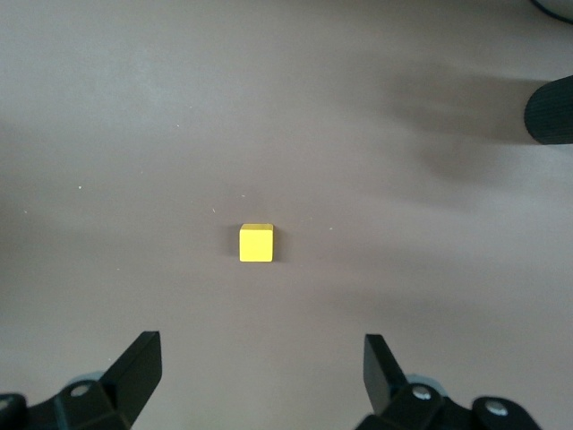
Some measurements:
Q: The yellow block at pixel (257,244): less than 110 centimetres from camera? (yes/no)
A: yes
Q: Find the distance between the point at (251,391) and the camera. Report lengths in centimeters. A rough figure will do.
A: 62 centimetres
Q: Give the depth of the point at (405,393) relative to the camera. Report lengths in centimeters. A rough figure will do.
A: 11 centimetres
